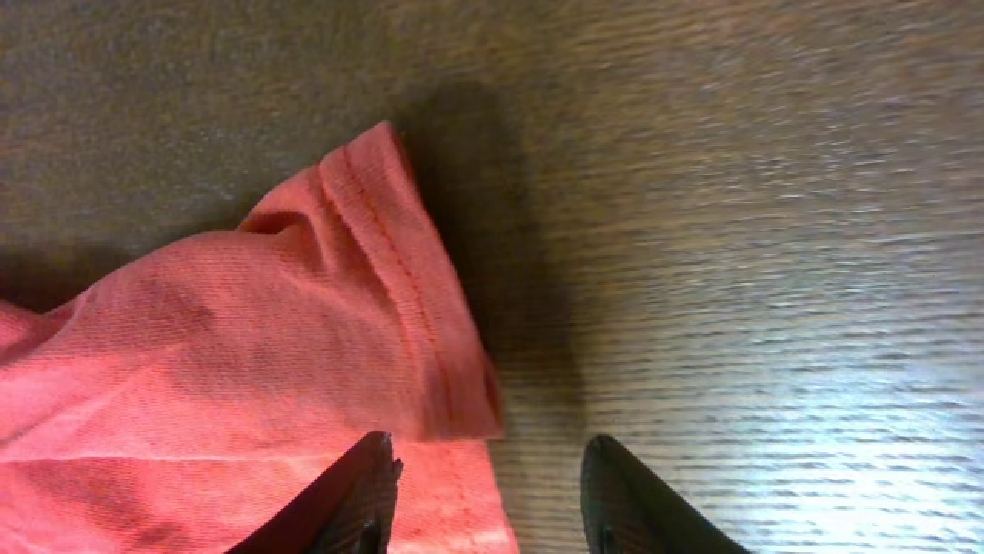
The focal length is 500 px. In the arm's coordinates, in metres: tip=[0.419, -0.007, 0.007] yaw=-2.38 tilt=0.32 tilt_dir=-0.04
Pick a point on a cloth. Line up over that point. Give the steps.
Cloth: pixel (279, 339)
Where the gripper would land: (496, 436)
Gap right in the image ~ -0.048 m
Gap up in the image ~ 0.018 m
Image right, in the arm's axes = (cos(yaw), sin(yaw)) = (cos(-2.38), sin(-2.38)) = (-0.724, -0.690)
Image up, in the arm's axes = (-sin(yaw), cos(yaw)) = (0.690, -0.724)
Move = gap right * image right + gap up * image up = -0.048 * (-0.724, -0.690) + 0.018 * (0.690, -0.724) = (0.047, 0.020) m
Goal = tip + move = (0.419, -0.007) + (0.047, 0.020) = (0.466, 0.013) m
Length of the move = sqrt(0.047**2 + 0.020**2) = 0.051 m
Lined up already (within 0.02 m)? 0.051 >= 0.02, so no
